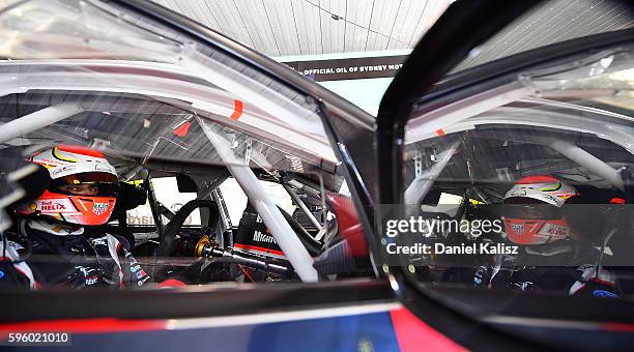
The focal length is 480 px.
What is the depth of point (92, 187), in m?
1.560
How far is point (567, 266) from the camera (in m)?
1.191
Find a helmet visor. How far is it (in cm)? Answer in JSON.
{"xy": [87, 184], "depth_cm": 154.2}
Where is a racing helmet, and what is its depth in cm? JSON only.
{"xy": [75, 186], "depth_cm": 151.7}
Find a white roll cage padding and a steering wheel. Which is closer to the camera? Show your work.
White roll cage padding: pixel (264, 207), depth ≈ 147.2 cm
Steering wheel: pixel (180, 220), depth ≈ 208.3 cm
Compare the depths: 147.2 < 208.3
Answer: white roll cage padding
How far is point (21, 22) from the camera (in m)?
1.049
